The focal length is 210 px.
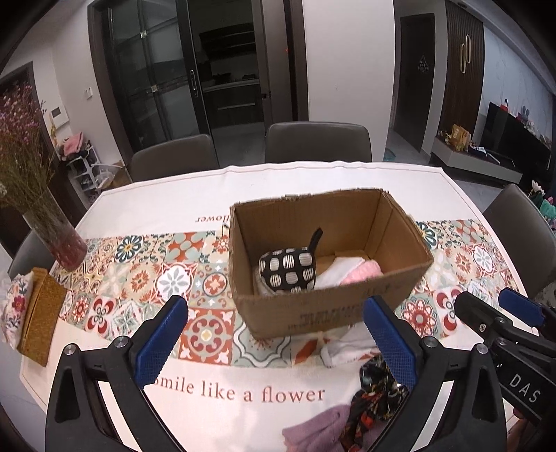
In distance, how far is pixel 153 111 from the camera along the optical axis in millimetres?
1285

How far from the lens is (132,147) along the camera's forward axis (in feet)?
4.831

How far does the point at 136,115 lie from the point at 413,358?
6.628ft

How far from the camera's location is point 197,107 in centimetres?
128.6

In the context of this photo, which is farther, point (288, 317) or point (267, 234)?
point (267, 234)

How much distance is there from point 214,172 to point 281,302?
595mm

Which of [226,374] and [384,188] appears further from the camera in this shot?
[384,188]

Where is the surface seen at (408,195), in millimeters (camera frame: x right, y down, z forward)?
(386, -121, 529)

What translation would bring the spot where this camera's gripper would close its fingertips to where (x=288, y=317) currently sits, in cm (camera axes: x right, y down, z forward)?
(1.6, 6.0, 10.7)

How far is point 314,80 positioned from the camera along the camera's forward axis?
1.073m

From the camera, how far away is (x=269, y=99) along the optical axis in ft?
4.549

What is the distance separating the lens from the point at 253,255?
37.1cm

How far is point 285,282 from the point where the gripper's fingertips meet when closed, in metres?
0.178

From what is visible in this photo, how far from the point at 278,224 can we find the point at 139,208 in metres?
0.522

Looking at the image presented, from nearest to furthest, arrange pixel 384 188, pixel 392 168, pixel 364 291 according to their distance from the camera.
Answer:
pixel 364 291 < pixel 384 188 < pixel 392 168

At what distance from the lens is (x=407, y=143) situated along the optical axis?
256.9 centimetres

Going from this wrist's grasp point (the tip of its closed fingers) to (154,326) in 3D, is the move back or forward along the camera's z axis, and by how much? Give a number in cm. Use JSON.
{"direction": "back", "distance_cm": 5.3}

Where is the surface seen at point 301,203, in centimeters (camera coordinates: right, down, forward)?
(3.7, -4.7, 30.4)

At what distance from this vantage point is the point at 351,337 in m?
0.293

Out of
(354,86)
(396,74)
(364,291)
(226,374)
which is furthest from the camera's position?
(396,74)

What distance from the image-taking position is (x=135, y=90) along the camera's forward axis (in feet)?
3.654

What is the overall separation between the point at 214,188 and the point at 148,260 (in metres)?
0.288

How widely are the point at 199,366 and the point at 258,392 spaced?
10.0 centimetres

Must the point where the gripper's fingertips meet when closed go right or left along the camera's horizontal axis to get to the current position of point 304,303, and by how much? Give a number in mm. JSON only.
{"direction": "right", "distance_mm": 30}

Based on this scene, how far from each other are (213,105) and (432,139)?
325.4 centimetres

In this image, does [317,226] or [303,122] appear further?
[303,122]

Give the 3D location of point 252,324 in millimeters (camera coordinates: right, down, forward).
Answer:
(-28, 106, 244)
